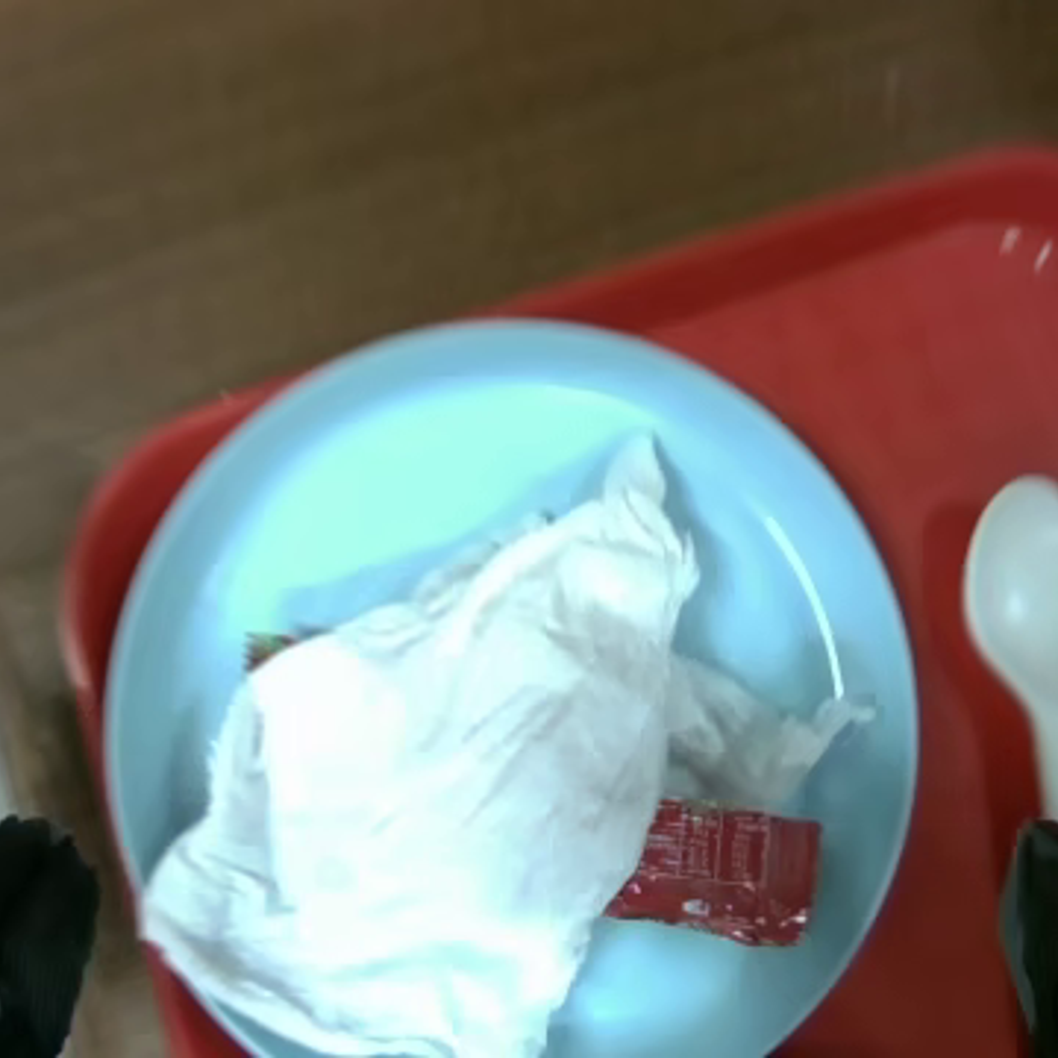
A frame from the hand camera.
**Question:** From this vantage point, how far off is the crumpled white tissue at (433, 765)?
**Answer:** 210mm

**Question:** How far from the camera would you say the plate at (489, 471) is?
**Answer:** 237mm

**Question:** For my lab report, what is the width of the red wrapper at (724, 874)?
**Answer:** 25mm

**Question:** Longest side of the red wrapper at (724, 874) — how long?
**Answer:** 36mm

